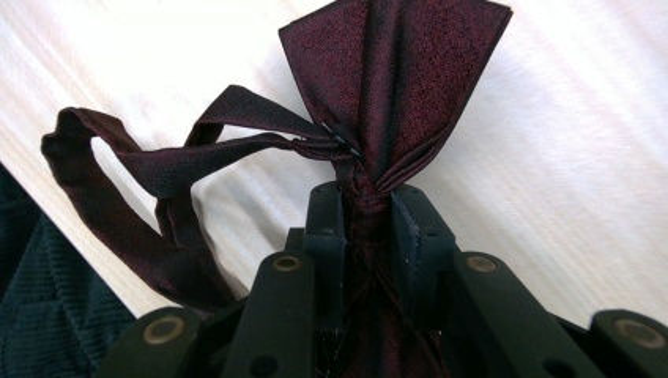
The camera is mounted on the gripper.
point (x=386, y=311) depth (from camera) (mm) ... 85
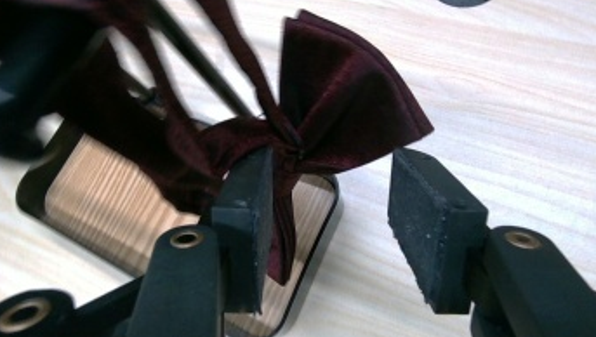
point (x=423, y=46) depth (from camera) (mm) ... 253
